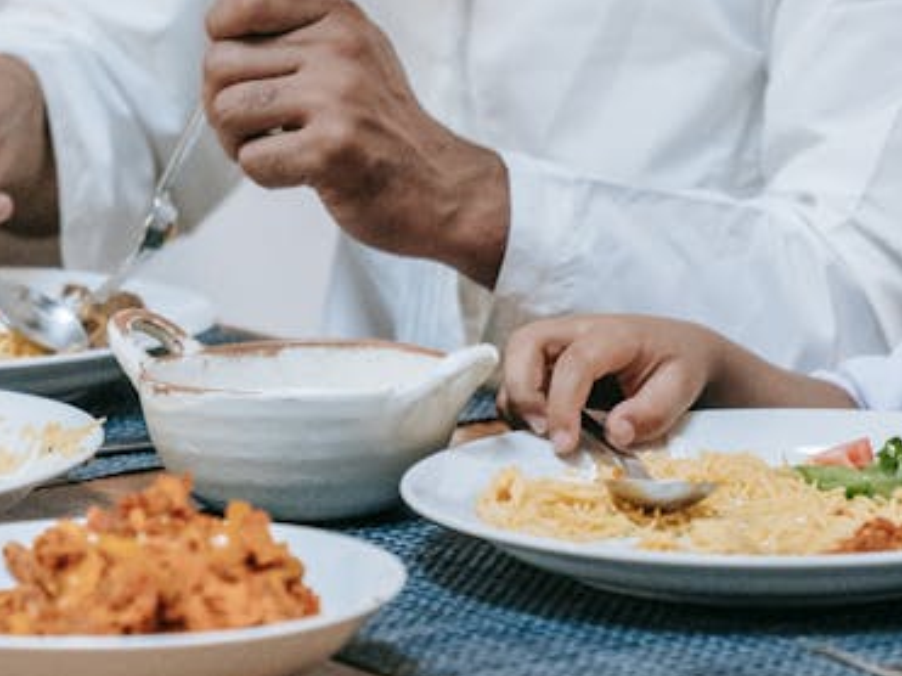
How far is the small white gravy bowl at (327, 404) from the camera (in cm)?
154.0
